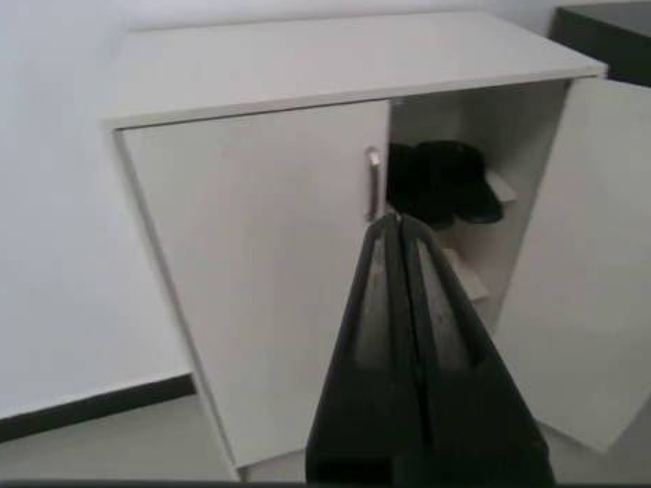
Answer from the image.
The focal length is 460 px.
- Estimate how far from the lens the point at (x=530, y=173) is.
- 0.569 m
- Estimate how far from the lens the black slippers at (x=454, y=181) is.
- 0.613 m
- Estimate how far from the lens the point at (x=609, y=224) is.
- 0.506 m
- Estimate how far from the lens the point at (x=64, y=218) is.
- 0.676 m
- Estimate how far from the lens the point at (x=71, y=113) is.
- 0.593 m
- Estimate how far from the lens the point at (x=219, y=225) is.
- 0.426 m
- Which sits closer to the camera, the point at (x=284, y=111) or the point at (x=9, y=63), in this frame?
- the point at (x=284, y=111)
